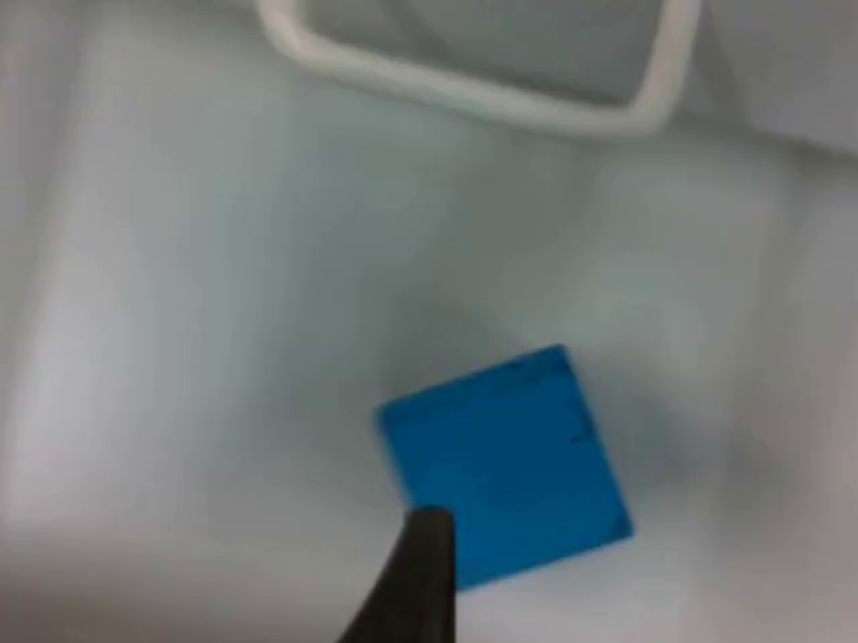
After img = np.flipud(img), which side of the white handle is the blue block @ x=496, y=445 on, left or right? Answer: right
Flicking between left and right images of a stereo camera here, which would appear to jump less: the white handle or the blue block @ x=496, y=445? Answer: the blue block
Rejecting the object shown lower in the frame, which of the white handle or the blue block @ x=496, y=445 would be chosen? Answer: the white handle
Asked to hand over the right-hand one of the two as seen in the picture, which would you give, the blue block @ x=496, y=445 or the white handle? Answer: the blue block
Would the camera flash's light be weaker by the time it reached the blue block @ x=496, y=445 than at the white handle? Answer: yes
